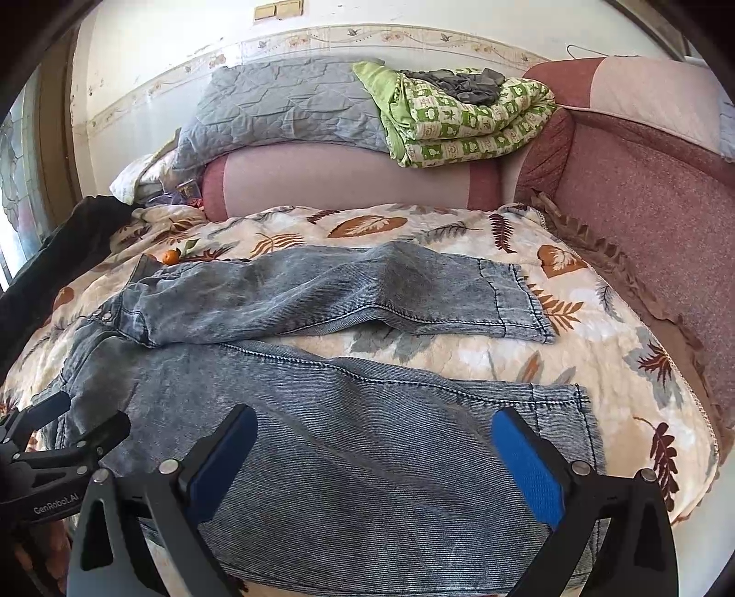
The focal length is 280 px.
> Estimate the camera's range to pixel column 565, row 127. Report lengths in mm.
466 mm
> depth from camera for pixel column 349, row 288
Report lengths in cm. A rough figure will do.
28 cm
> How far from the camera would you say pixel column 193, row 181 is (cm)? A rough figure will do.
58 cm
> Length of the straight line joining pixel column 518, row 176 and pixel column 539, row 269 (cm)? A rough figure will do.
36 cm
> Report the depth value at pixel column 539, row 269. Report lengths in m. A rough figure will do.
0.39 m
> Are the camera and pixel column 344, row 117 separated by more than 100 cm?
no
